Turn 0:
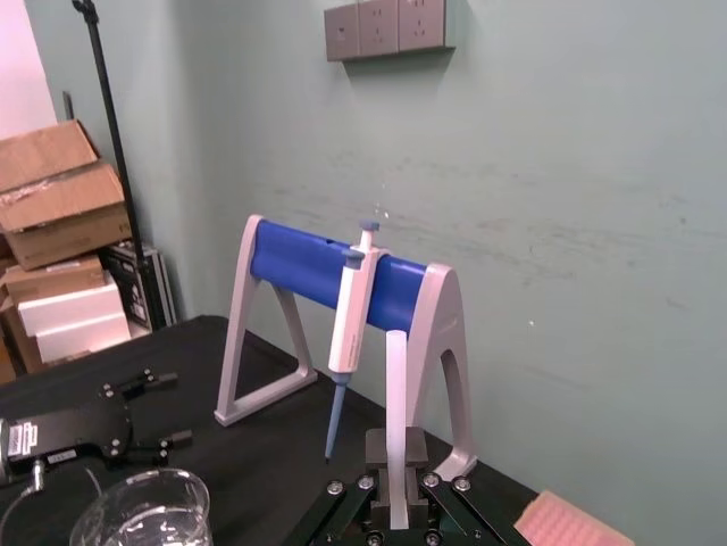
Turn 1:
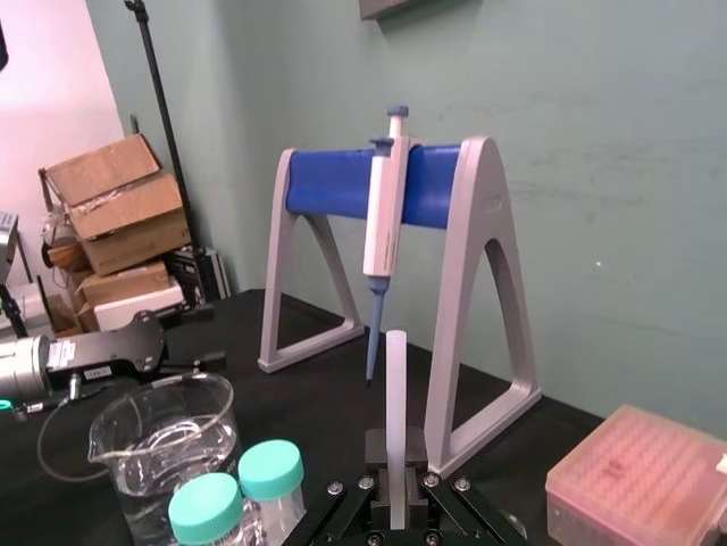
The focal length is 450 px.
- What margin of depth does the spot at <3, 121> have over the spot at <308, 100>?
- 923 millimetres
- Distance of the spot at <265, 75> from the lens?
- 1178 millimetres
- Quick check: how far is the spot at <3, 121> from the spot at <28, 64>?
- 281 millimetres
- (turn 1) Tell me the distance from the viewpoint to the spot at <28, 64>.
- 2006 millimetres
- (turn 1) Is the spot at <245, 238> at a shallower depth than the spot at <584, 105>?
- no
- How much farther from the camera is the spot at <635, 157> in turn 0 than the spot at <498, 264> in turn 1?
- 188 millimetres
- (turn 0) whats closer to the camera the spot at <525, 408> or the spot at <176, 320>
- the spot at <525, 408>
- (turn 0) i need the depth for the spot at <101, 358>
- 763 millimetres
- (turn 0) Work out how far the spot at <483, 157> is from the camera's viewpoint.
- 720 millimetres
